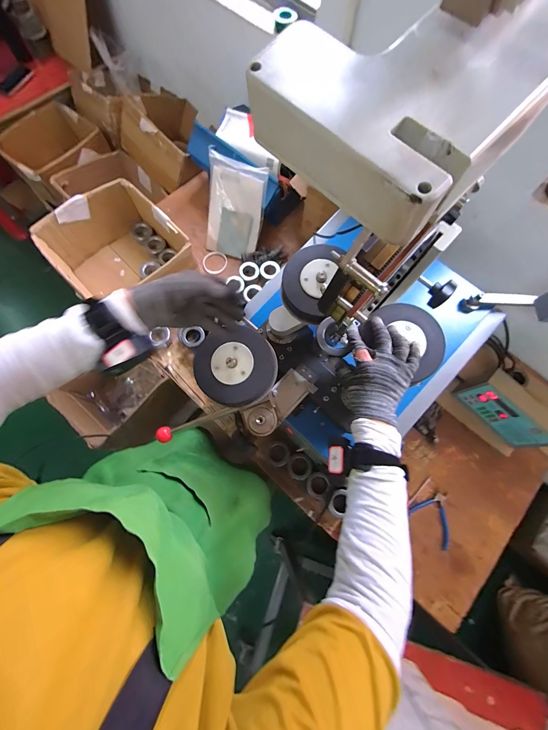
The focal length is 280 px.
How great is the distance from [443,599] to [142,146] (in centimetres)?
172.4

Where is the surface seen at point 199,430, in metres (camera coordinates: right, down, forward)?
(-0.254, 0.223, 0.955)

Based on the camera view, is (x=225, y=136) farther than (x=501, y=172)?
Yes

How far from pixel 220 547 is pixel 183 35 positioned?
1791mm

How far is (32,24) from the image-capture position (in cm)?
111.0

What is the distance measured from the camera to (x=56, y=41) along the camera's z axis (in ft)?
3.887

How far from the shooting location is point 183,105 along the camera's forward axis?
115.4cm

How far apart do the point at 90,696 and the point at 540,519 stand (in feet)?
5.672

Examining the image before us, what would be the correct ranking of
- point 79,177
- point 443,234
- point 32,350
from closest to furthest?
point 32,350
point 443,234
point 79,177

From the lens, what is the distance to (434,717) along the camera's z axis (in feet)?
1.647

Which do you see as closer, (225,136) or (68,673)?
(68,673)

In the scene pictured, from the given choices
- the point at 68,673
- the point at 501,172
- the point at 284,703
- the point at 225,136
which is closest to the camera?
the point at 68,673

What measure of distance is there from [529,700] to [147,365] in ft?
4.654

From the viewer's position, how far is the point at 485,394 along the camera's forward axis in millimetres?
776

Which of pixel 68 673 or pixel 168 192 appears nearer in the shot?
pixel 68 673

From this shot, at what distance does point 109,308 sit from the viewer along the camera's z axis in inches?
13.65

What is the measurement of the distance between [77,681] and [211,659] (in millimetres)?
111

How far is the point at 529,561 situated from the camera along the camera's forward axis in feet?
3.997

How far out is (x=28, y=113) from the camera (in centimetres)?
111.6

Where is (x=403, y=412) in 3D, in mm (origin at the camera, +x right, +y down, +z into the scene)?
(302, 111, 654)

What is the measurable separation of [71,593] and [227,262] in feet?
3.105

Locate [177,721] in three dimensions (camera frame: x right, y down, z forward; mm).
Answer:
(-63, 231, 181)

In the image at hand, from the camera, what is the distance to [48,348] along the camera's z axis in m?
0.334
